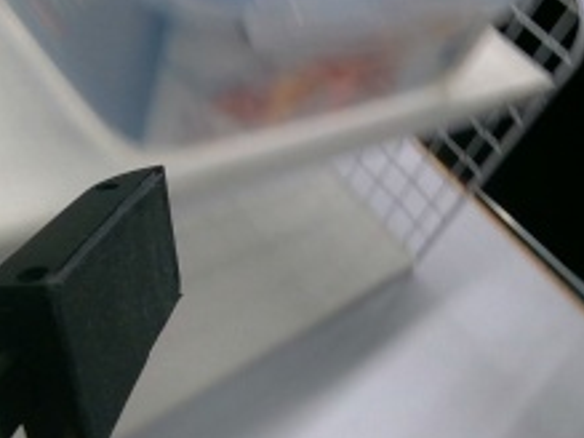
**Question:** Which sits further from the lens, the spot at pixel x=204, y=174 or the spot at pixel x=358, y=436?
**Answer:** the spot at pixel x=358, y=436

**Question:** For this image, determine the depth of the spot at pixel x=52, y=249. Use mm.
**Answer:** 79 mm

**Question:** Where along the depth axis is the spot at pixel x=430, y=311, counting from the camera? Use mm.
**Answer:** 475 mm

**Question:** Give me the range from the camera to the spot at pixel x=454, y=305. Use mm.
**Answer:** 491 mm

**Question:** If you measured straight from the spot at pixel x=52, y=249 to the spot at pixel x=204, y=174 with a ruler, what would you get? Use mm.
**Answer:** 128 mm

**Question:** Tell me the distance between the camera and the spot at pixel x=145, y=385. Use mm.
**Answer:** 336 mm

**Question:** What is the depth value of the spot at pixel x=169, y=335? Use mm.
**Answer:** 361 mm

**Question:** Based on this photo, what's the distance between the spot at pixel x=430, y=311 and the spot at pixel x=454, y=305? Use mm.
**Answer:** 30 mm

